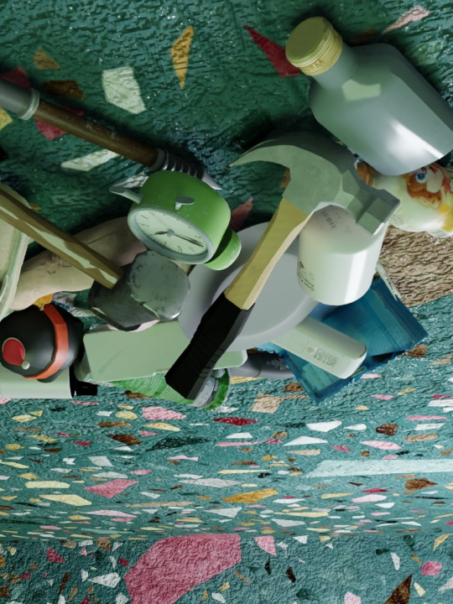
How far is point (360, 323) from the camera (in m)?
0.923
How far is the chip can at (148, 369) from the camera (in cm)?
107.0
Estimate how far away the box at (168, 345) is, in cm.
94.5
